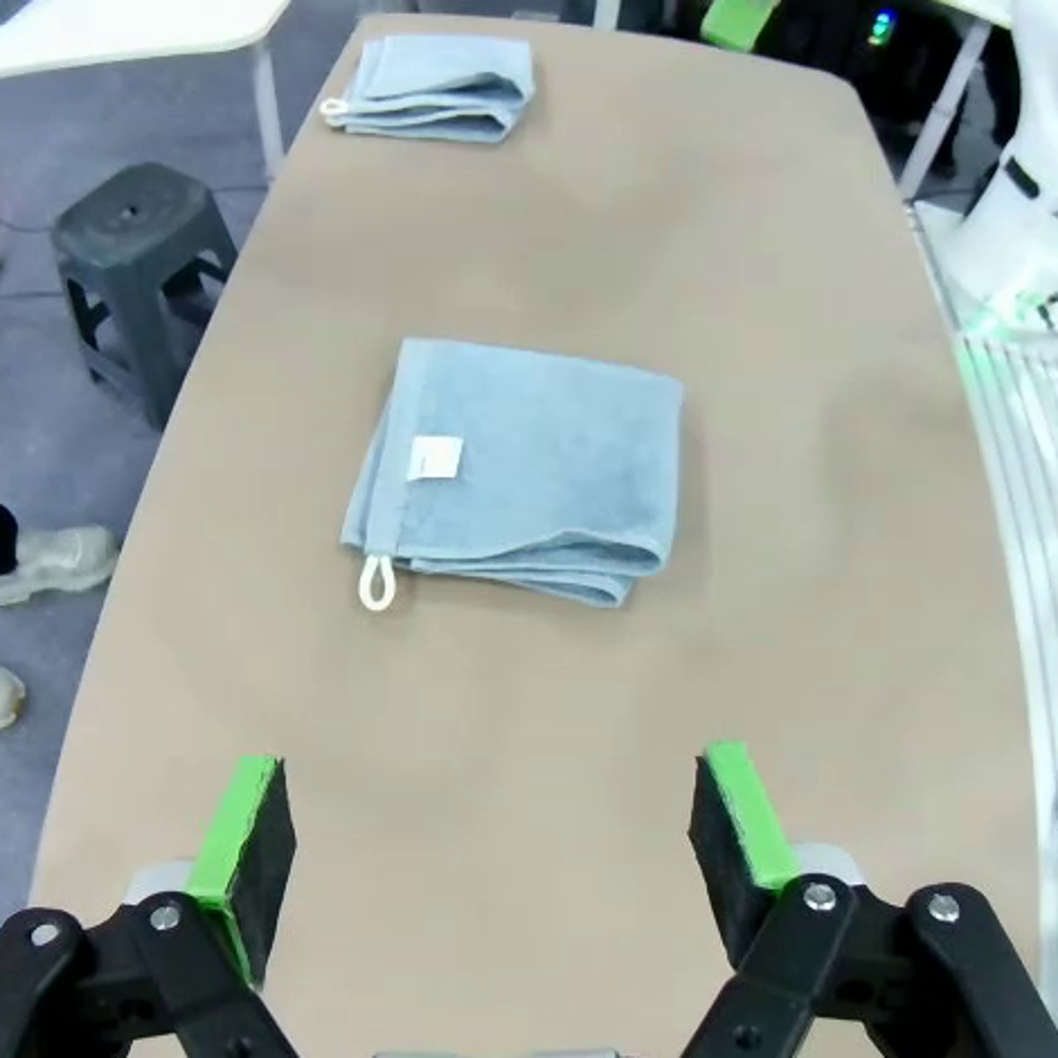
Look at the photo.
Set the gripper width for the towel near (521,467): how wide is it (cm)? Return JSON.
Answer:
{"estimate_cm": 19.6}
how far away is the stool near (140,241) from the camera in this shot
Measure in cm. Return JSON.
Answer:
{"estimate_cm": 124.3}
